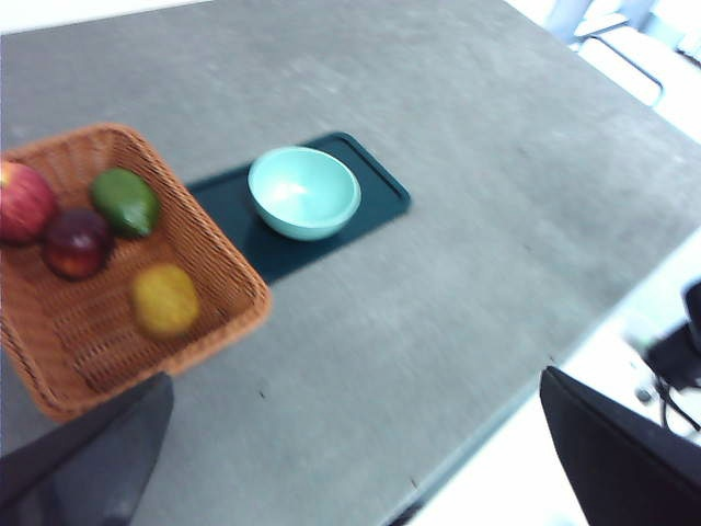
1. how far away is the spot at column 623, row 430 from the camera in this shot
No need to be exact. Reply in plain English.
Its depth is about 9 centimetres.
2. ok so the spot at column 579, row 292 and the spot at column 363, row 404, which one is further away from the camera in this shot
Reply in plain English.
The spot at column 579, row 292 is the farther one.
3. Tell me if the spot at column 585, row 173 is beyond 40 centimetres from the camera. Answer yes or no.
Yes
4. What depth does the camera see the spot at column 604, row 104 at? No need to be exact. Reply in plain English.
Around 91 centimetres.
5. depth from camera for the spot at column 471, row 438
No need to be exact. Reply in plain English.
48 centimetres.
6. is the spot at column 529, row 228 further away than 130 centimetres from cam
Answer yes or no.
No
